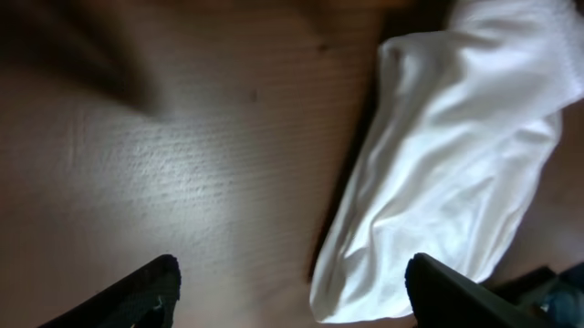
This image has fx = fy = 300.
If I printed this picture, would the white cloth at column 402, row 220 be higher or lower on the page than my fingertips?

Higher.

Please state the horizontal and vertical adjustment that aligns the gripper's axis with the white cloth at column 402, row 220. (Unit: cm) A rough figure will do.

Right 6 cm / down 3 cm.

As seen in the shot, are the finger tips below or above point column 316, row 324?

Above.

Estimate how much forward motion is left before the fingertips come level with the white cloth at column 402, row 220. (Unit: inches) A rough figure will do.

Around 3 in.

